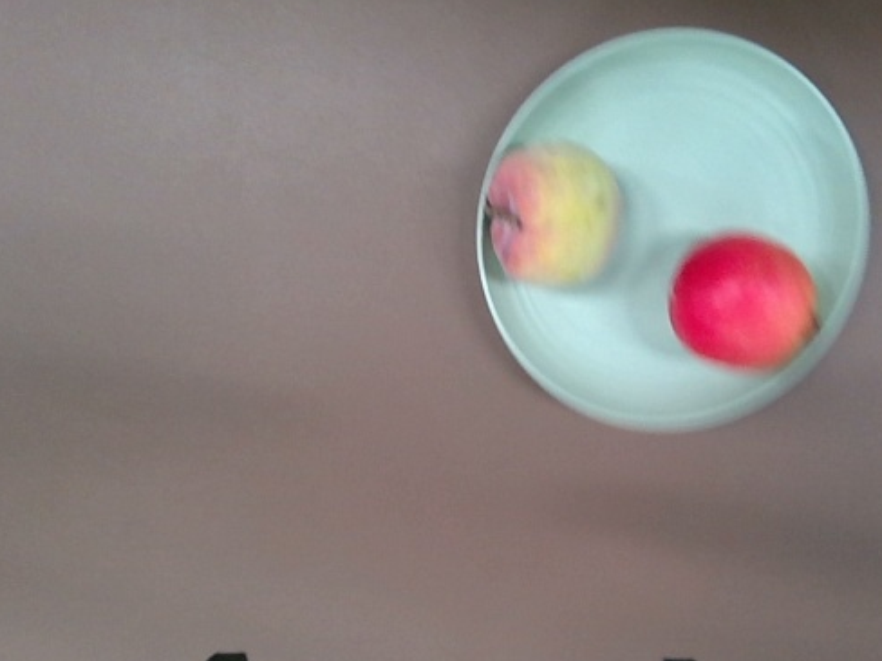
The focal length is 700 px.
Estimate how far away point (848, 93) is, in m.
0.40
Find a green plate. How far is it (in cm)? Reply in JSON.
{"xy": [716, 138], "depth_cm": 41.4}
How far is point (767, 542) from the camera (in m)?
0.48
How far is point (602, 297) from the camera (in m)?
0.44
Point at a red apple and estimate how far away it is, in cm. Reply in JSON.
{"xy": [741, 307], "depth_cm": 37.3}
